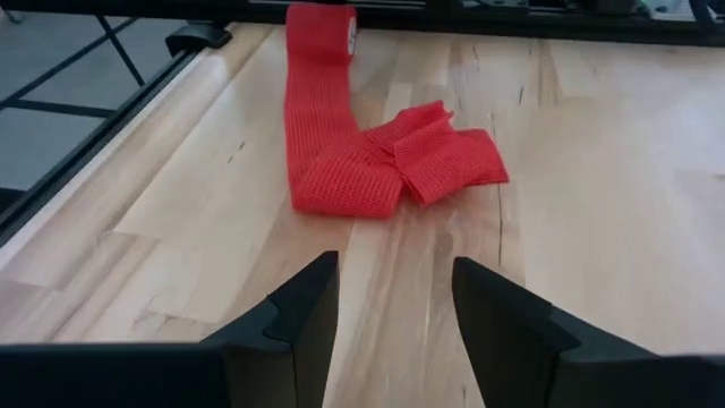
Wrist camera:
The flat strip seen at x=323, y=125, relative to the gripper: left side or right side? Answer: left
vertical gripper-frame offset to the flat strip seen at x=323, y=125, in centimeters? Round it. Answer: 2 cm up
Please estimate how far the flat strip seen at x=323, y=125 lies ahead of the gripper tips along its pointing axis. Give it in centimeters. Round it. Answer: about 15 cm
